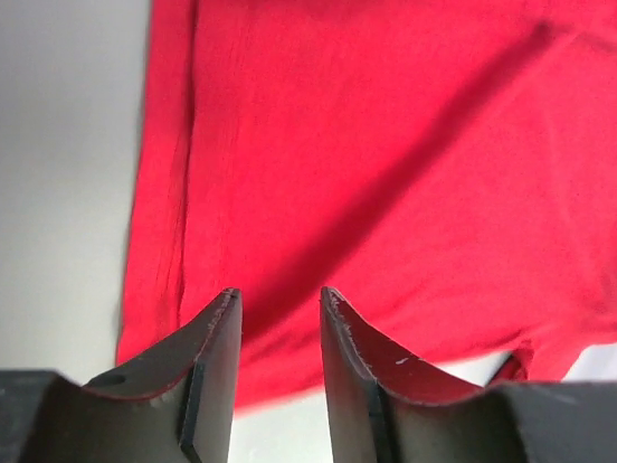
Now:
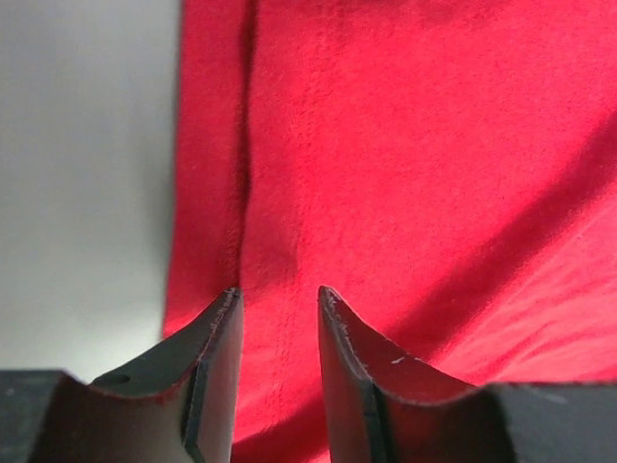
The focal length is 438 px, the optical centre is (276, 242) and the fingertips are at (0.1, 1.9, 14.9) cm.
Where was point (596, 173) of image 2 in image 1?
[448, 133]
